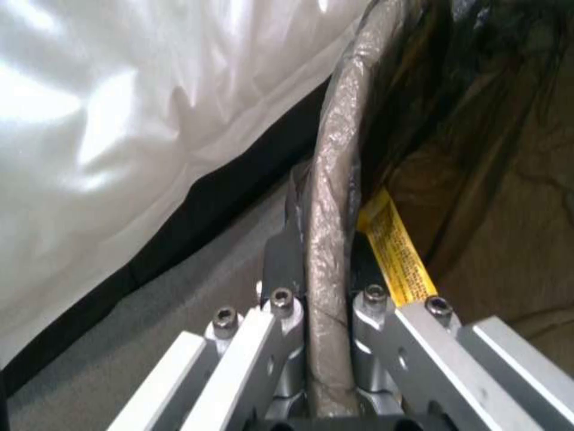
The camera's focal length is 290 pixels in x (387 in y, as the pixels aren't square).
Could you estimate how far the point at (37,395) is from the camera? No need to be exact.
The camera sees the point at (37,395) at a depth of 30 cm.

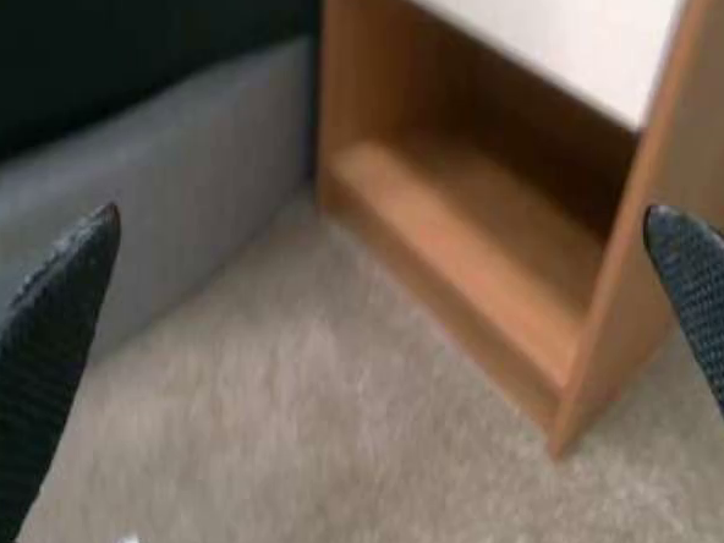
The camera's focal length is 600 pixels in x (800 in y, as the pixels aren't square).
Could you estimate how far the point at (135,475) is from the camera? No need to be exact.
The camera sees the point at (135,475) at a depth of 54 cm.

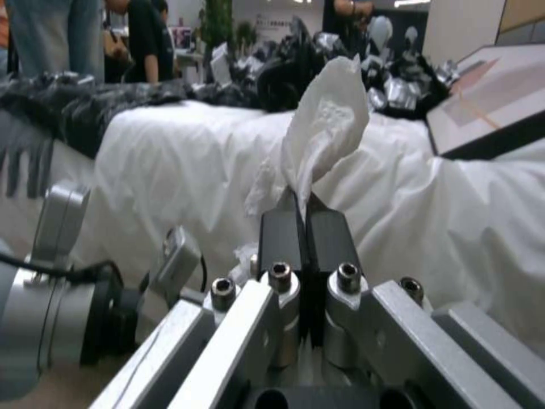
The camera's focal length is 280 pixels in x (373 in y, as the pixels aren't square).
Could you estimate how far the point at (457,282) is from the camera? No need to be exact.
The camera sees the point at (457,282) at a depth of 38 cm.

